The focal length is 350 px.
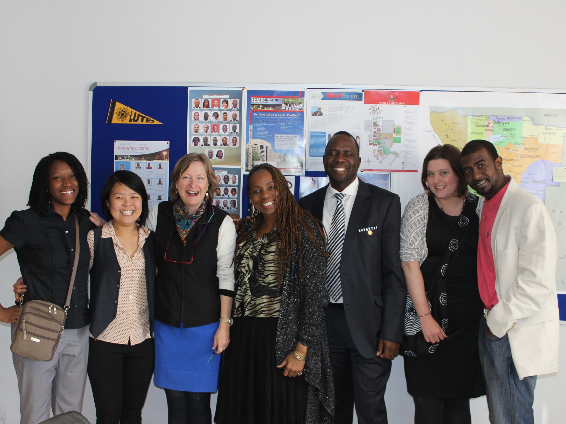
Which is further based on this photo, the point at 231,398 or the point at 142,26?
the point at 142,26

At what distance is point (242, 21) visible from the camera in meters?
2.54

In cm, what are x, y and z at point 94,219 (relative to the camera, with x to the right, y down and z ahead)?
(-104, 4, 195)

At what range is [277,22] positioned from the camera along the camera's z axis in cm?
253

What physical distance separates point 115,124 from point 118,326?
1520 millimetres

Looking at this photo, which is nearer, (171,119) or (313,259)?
(313,259)

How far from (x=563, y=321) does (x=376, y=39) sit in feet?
7.70

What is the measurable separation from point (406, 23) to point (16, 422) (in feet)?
13.4

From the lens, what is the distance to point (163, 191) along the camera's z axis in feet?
8.52

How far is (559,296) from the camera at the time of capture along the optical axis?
8.06 feet

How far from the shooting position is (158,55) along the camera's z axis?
8.49 feet

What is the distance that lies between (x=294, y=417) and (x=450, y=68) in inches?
95.5

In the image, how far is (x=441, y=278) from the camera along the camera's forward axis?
6.14 feet

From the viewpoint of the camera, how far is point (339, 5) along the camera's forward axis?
2.51 m

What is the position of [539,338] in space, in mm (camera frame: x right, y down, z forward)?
(1203, 592, 1667)

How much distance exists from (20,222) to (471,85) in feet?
9.47

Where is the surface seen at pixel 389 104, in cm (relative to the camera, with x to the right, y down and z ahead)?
(74, -75, 249)

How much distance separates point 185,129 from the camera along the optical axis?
2569mm

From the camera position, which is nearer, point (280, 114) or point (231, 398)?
point (231, 398)

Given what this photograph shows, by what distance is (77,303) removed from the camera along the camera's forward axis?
183cm

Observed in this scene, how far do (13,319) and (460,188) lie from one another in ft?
8.09
